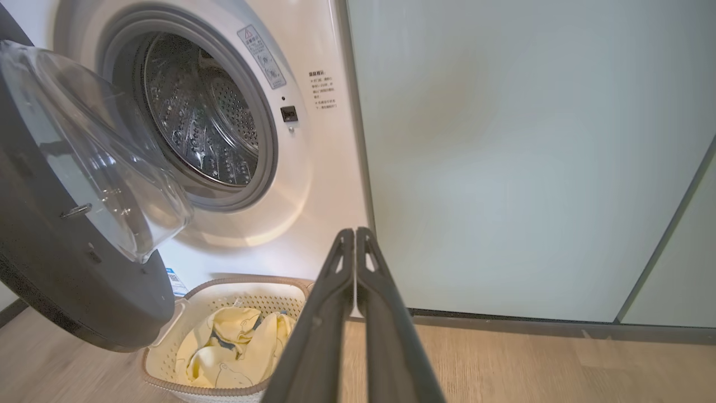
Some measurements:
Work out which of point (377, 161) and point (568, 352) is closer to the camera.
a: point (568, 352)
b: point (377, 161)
b
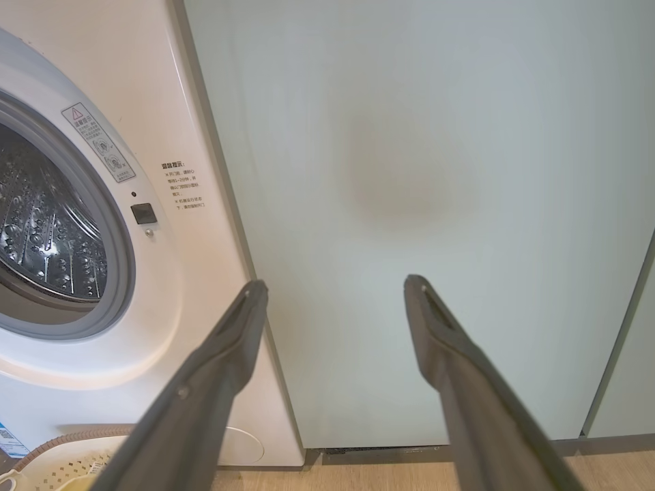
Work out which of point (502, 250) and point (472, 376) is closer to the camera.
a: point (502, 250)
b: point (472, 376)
b
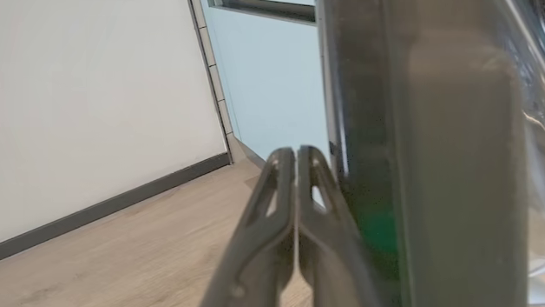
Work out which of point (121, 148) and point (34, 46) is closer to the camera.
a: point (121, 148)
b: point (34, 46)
b
